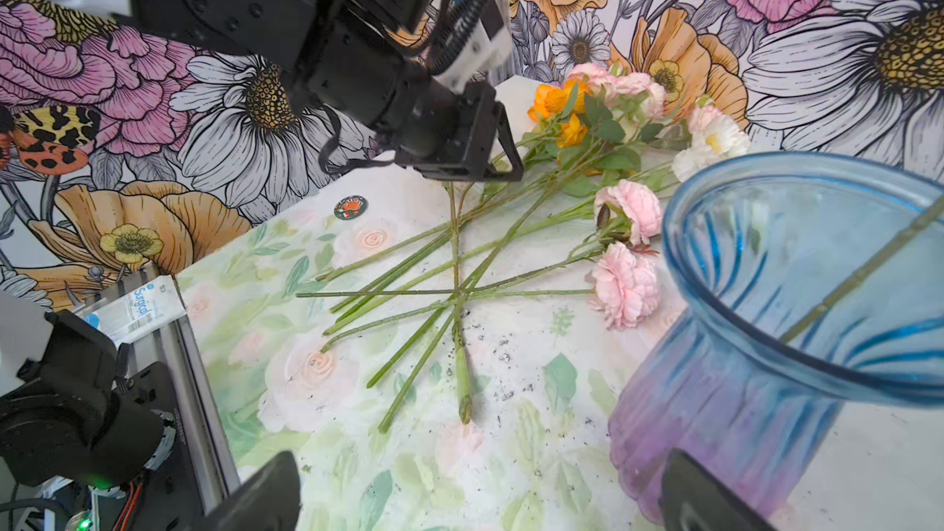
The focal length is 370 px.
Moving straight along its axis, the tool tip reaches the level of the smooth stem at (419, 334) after 0.253 m.
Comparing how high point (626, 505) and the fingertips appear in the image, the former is lower.
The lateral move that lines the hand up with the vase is 0.128 m right.
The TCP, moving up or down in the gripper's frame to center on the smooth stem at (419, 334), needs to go 0.151 m down.
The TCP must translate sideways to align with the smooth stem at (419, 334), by 0.060 m left.
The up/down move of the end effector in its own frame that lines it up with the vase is 0.031 m up.
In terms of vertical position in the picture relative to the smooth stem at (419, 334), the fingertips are further down.
